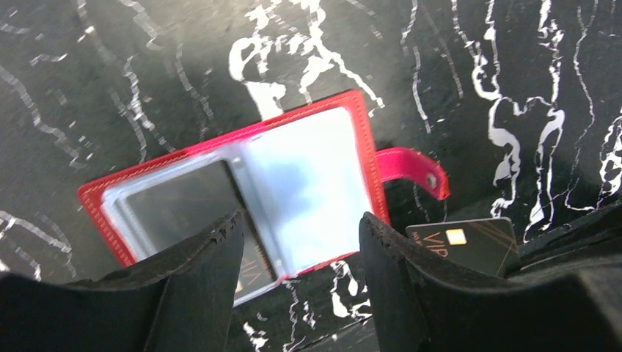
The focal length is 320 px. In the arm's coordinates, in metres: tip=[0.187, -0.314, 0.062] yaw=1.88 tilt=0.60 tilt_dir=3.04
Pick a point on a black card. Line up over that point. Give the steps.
Black card: at (184, 203)
Where the gripper would land: (285, 191)
Gap right in the image: about -0.053 m
Gap up in the image: about 0.000 m
Image right, in the arm's axes = (cos(yaw), sin(yaw)) = (cos(1.88), sin(1.88)) = (-0.304, 0.953)
Image up, in the arm's axes = (-sin(yaw), cos(yaw)) = (-0.953, -0.304)
Move = gap right * image right + gap up * image up = -0.053 * (-0.304, 0.953) + 0.000 * (-0.953, -0.304) = (0.016, -0.051) m
Target = tip + move = (0.187, -0.314) + (0.016, -0.051) = (0.203, -0.365) m
Distance to move = sqrt(0.016^2 + (-0.051)^2) = 0.053 m
Lined up before moving (within 0.02 m)? 0.053 >= 0.02, so no
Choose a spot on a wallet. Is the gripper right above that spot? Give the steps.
Wallet: at (296, 169)
Where the gripper would land: (285, 191)
Gap right in the image: about 0.006 m
Gap up in the image: about 0.014 m
Image right, in the arm's axes = (cos(yaw), sin(yaw)) = (cos(1.88), sin(1.88)) = (-0.304, 0.953)
Image up, in the arm's axes = (-sin(yaw), cos(yaw)) = (-0.953, -0.304)
Move = gap right * image right + gap up * image up = 0.006 * (-0.304, 0.953) + 0.014 * (-0.953, -0.304) = (-0.015, 0.001) m
Target = tip + move = (0.187, -0.314) + (-0.015, 0.001) = (0.172, -0.313) m
Distance to move = sqrt((-0.015)^2 + 0.001^2) = 0.015 m
Lined up (within 0.02 m)? 0.015 < 0.02, so yes
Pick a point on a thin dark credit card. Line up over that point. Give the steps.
Thin dark credit card: at (476, 242)
Where the gripper would land: (285, 191)
Gap right in the image: about 0.098 m
Gap up in the image: about -0.023 m
Image right, in the arm's axes = (cos(yaw), sin(yaw)) = (cos(1.88), sin(1.88)) = (-0.304, 0.953)
Image up, in the arm's axes = (-sin(yaw), cos(yaw)) = (-0.953, -0.304)
Move = gap right * image right + gap up * image up = 0.098 * (-0.304, 0.953) + (-0.023) * (-0.953, -0.304) = (-0.008, 0.100) m
Target = tip + move = (0.187, -0.314) + (-0.008, 0.100) = (0.179, -0.214) m
Distance to move = sqrt((-0.008)^2 + 0.100^2) = 0.100 m
Lined up before moving (within 0.02 m)? 0.100 >= 0.02, so no
